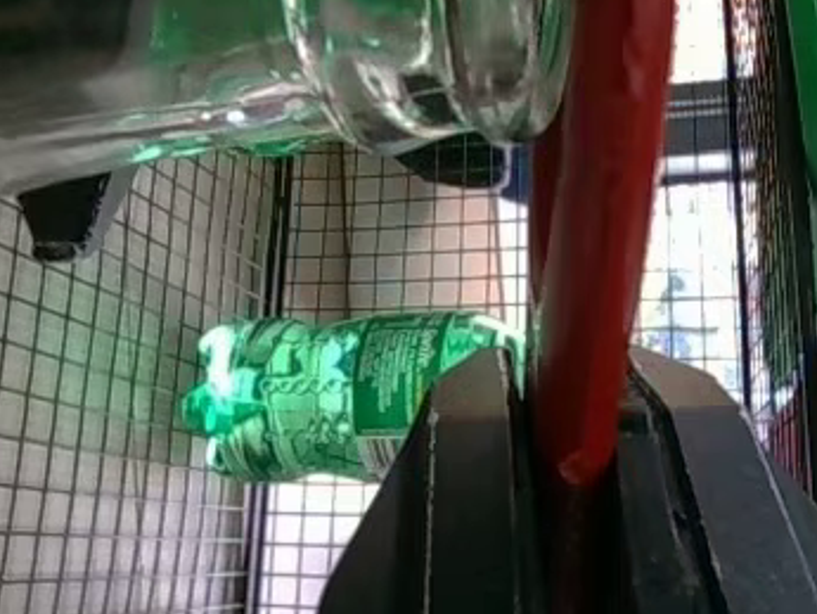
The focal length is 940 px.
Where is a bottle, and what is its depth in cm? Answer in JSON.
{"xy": [294, 399], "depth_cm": 32.3}
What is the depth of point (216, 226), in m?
0.406
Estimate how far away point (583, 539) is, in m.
0.071
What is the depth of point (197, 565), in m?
0.375
